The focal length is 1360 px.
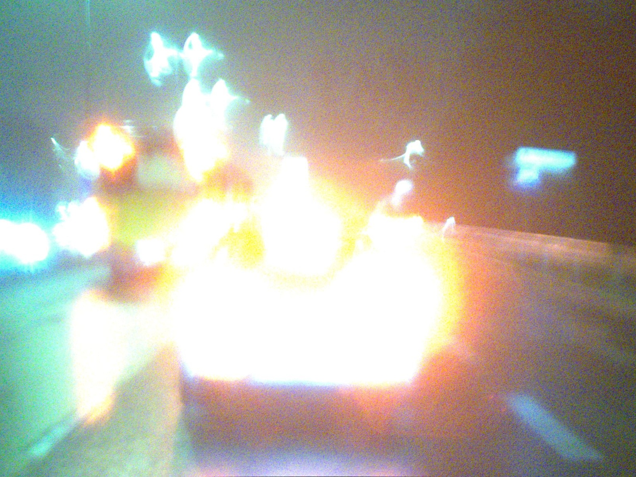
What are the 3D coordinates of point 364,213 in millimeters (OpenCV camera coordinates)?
(317, -169, 9225)

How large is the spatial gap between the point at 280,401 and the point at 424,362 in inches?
39.5

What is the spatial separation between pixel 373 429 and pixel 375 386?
0.31m

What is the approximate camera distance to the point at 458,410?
35.2ft

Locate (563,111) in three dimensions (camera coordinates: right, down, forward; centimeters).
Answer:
(713, -367, 3954)

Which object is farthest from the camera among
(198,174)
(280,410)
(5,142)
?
(5,142)

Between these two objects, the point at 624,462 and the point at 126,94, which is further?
the point at 126,94

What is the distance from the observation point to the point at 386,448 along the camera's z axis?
8.96 m

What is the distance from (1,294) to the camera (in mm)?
23648

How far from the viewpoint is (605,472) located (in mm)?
8251

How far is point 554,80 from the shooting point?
39.5 metres

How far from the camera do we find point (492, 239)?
39.9m

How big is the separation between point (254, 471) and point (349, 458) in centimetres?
79

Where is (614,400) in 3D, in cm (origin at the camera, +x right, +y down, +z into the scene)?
(244, 132, 1121)

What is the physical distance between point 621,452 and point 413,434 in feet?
4.52

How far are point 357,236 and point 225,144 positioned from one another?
18.3 meters

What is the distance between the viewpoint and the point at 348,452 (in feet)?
28.8

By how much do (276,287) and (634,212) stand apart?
32.1 m

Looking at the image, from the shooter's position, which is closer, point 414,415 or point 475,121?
point 414,415

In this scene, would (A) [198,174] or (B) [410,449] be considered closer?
(B) [410,449]

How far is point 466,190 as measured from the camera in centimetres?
3997

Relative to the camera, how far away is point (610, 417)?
1033 centimetres

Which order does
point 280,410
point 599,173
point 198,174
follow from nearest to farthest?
point 280,410 < point 198,174 < point 599,173
